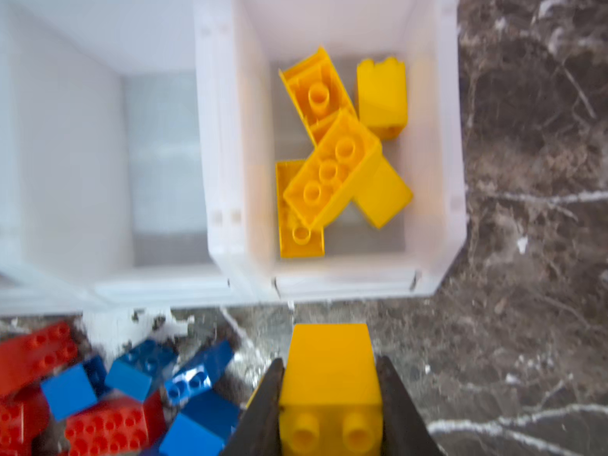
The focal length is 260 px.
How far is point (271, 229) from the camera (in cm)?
17.2
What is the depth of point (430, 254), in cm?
15.4
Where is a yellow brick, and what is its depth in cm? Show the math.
Position in the image: (331, 393)
Edge pixels: (281, 390), (380, 390)
Size in pixels = 380 − 281 = 99 px
Physical size ≈ 2.9 cm
Depth = focal length × physical size ÷ size in pixels = 260 × 2.9 ÷ 99 = 7.6 cm
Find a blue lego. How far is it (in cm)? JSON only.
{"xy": [143, 367], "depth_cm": 19.0}
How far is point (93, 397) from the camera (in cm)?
20.5
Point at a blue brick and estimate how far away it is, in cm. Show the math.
Position in the image: (202, 371)
Edge pixels: (188, 360), (212, 386)
Size in pixels = √((212 − 188)² + (386 − 360)²) = 35 px
Physical size ≈ 2.5 cm
Depth = focal length × physical size ÷ size in pixels = 260 × 2.5 ÷ 35 = 18.6 cm
